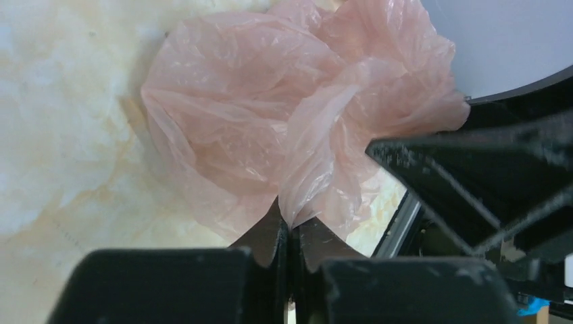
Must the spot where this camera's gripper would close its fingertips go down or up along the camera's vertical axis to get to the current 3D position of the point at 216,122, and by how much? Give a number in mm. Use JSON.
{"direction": "up", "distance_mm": 45}

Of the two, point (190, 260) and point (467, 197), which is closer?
point (190, 260)

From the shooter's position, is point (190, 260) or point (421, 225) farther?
point (421, 225)

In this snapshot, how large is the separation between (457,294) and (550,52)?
23.37 inches

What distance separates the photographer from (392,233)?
379 millimetres

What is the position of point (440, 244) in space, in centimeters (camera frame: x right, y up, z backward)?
(19.3, -10.7, -37.7)

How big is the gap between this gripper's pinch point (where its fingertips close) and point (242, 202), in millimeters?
63

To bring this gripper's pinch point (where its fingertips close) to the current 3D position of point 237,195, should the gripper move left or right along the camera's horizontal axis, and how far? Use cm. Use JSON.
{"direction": "left", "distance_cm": 3.7}

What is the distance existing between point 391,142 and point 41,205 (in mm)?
193

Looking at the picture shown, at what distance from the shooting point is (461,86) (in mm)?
549

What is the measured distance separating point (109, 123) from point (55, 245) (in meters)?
0.073

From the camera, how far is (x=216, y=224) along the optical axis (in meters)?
0.205

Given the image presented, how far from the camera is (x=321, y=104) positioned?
0.449ft

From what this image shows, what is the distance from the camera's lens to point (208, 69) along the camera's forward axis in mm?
198

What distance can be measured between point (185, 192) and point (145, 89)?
0.070 metres

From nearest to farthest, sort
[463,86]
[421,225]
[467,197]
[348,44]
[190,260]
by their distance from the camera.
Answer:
[190,260] → [467,197] → [348,44] → [421,225] → [463,86]

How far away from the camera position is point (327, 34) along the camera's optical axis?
0.817ft

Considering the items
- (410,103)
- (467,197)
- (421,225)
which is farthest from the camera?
(421,225)

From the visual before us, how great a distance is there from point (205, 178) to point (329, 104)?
0.333ft

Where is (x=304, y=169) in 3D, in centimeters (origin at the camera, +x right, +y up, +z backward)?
(0.5, -0.3, -11.7)

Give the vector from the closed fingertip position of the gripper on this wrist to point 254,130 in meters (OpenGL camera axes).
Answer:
(-0.024, 0.040, -0.044)

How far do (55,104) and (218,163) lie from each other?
94mm

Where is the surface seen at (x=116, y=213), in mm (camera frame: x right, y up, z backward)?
(-105, -31, -174)

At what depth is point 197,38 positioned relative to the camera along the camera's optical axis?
7.52 inches

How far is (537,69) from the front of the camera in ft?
1.542

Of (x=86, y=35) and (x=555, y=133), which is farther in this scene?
(x=86, y=35)

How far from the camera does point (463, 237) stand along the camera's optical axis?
15.2 cm
